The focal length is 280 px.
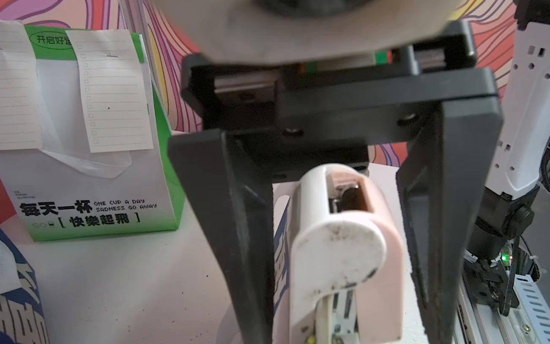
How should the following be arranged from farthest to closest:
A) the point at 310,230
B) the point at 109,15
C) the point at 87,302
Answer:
1. the point at 109,15
2. the point at 87,302
3. the point at 310,230

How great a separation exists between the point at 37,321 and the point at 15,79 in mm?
270

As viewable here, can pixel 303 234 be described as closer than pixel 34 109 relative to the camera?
Yes

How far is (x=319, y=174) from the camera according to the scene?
0.335ft

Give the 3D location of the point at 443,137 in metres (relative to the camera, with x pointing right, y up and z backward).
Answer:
(0.055, 0.011, -0.086)

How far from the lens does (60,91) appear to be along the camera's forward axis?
414 millimetres

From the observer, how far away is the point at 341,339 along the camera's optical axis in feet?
0.289

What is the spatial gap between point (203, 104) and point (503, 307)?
46.2 cm

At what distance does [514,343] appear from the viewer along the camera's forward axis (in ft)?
1.026

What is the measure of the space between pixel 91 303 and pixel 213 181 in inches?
15.78

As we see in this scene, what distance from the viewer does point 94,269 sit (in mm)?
443

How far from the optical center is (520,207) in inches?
13.65

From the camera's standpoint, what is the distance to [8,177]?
17.19 inches

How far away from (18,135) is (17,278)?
0.604 ft

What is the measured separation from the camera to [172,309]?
1.259 ft

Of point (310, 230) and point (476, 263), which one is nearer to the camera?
point (310, 230)

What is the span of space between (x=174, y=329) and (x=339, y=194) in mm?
345

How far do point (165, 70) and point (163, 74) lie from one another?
0.012 meters

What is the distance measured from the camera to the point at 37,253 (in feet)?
1.549

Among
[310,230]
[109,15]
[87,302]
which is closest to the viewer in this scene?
[310,230]

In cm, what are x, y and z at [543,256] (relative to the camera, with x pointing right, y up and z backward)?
(47.4, -13.9, -42.6)

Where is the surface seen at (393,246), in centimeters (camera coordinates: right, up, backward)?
(3.8, -2.2, -8.4)
